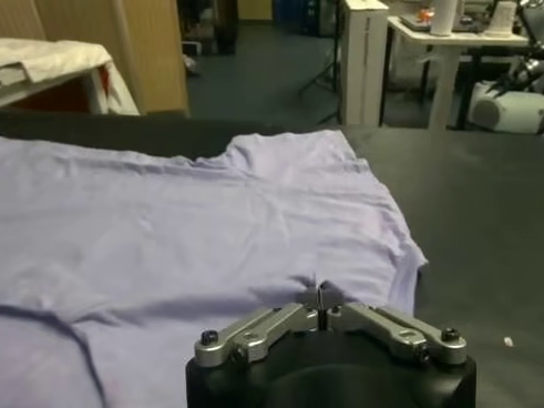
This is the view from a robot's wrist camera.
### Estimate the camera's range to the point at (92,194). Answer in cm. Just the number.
39.9

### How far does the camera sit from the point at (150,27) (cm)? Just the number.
226.9

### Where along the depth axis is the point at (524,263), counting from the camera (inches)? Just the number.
11.1

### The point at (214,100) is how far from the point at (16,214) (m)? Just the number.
3.039

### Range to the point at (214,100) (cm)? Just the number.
326.2

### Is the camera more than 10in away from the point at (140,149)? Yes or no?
yes

